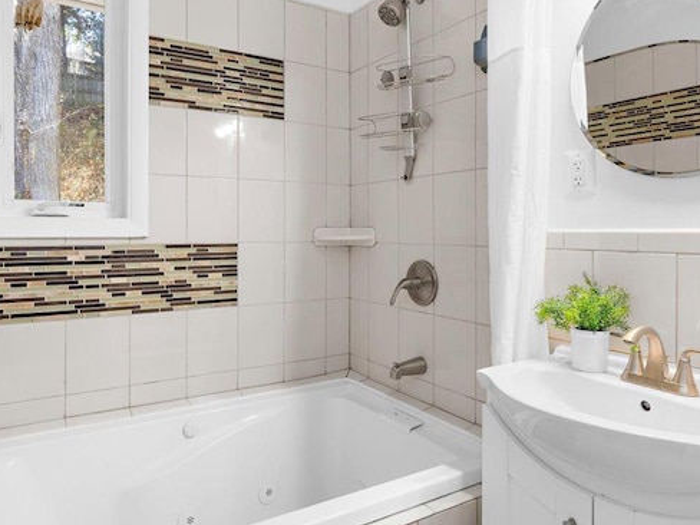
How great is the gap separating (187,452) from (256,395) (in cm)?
35

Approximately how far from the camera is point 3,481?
1.62m

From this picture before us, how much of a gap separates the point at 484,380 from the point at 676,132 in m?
0.75

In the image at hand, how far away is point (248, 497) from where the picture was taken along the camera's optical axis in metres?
2.01

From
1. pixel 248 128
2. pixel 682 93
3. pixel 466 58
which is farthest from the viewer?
pixel 248 128

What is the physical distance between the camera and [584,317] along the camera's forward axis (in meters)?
1.31

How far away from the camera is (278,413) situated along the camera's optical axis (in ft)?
7.07

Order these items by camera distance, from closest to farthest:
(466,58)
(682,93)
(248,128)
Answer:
(682,93), (466,58), (248,128)

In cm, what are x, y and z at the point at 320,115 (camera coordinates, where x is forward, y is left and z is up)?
(239, 14, 68)

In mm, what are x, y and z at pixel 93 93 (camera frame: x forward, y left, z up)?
(1959, 980, 646)

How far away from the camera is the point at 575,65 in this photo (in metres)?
1.47

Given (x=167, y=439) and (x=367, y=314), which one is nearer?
(x=167, y=439)

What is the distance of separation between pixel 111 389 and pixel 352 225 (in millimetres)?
1232

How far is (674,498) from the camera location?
94 centimetres

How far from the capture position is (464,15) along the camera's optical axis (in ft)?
6.09

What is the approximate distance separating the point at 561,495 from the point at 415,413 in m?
0.88

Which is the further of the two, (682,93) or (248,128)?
(248,128)

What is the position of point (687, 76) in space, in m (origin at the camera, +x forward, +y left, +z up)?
(1.24, -0.80, 0.44)

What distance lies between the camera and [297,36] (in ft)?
7.58

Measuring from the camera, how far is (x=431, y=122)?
201 cm

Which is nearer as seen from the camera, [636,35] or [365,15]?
[636,35]

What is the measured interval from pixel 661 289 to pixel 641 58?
1.92 feet

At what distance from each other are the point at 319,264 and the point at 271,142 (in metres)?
0.59
